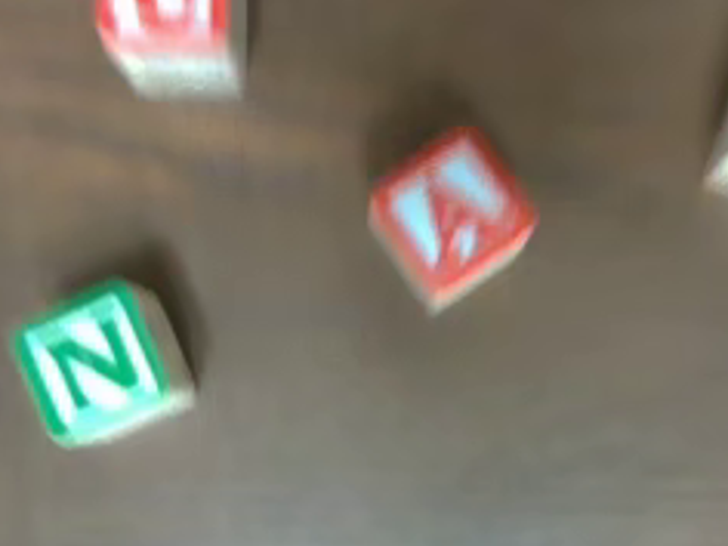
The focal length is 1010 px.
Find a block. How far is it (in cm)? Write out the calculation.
Pixel: (100, 353)
Opposite edges: (74, 296), (130, 430)
Size in the image = sqrt((130 - 74)**2 + (430 - 296)**2) = 145 px
Physical size ~ 3.4 cm
Distance from the camera = focal length * physical size / size in the image = 1010 * 3.4 / 145 = 23.7 cm
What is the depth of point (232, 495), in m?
0.260
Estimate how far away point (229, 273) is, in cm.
26.6
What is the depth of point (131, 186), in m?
0.266
